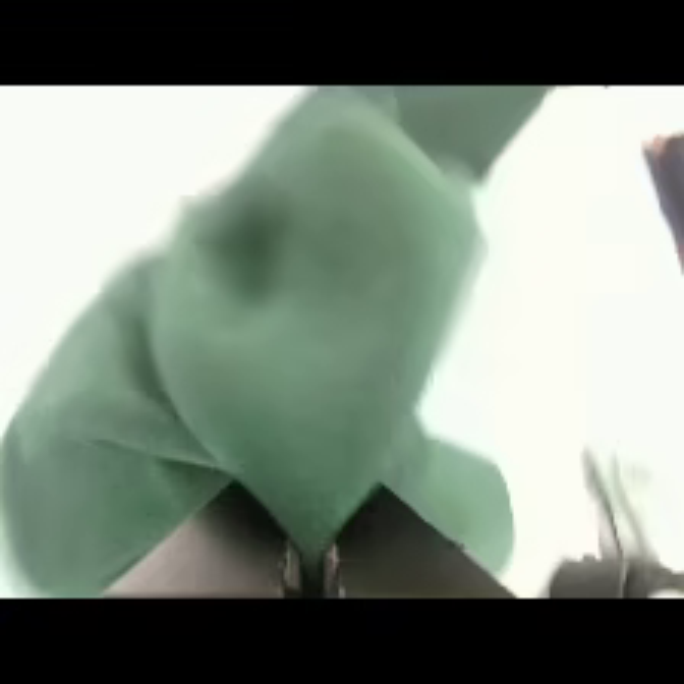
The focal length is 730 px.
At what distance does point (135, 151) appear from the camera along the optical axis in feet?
1.550

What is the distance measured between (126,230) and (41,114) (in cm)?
8.2

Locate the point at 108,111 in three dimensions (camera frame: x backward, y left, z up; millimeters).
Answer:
(-460, 132, 152)

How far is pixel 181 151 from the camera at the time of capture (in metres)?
0.495

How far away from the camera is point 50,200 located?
0.430 meters

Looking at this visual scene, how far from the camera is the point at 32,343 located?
40.7cm

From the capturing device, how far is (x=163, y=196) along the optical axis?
48.1cm

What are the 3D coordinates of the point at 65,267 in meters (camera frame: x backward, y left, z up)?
(-0.432, 0.149, 0.051)

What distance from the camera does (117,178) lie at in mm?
462

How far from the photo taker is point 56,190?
43.3cm

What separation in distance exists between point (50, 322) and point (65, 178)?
0.293 feet

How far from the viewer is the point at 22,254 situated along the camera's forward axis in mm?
416

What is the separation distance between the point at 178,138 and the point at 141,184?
0.047 metres

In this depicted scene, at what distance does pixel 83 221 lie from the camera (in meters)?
0.444

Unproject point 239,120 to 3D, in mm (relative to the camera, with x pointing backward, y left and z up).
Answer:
(-531, 57, 169)
